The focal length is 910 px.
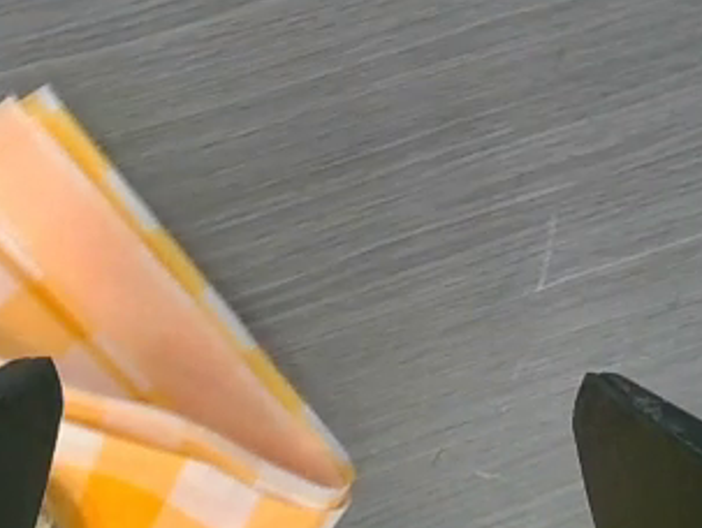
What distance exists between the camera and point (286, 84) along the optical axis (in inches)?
12.71

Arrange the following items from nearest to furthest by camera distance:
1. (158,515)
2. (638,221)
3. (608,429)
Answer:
(608,429), (158,515), (638,221)

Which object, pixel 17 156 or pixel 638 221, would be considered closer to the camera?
pixel 17 156

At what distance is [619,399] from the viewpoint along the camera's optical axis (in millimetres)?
130

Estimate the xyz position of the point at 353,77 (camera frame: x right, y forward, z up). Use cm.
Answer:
(0.1, 32.5, 6.6)

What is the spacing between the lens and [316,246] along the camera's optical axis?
1.047 ft

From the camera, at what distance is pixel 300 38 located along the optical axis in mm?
325

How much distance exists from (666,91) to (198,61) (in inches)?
6.72

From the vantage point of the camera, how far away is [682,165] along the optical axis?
0.335m

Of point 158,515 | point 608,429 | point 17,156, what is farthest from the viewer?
point 17,156

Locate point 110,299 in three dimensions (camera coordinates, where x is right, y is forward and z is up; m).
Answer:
(-0.081, 0.302, -0.012)

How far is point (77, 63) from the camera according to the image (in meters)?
0.316

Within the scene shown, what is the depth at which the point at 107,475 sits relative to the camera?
0.280 meters

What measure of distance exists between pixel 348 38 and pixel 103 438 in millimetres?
162

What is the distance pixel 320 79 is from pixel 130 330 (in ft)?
0.361

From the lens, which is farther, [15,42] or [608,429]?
[15,42]

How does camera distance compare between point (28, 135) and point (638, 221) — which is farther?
point (638, 221)

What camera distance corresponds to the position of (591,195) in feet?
1.086

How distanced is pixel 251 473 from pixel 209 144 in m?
0.115

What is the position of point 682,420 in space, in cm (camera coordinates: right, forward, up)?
(4.3, 11.7, -2.0)

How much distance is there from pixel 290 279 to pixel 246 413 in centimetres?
4.9

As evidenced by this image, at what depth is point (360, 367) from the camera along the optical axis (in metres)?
0.317

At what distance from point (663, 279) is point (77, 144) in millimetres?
212
